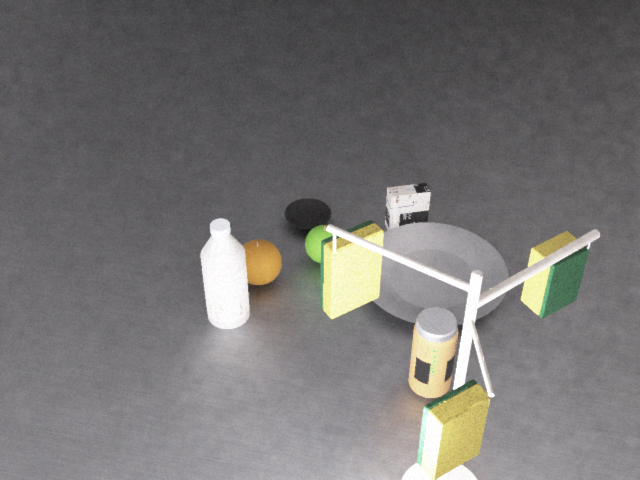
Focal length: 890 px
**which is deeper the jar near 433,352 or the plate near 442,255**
the plate

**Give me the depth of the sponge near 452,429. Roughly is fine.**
~0.9 metres

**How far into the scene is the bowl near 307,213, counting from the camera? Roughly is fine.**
~1.6 metres

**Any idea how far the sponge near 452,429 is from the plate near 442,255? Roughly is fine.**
~0.7 metres

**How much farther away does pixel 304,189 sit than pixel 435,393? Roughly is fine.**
~0.4 metres

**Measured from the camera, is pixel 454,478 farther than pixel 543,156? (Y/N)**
N

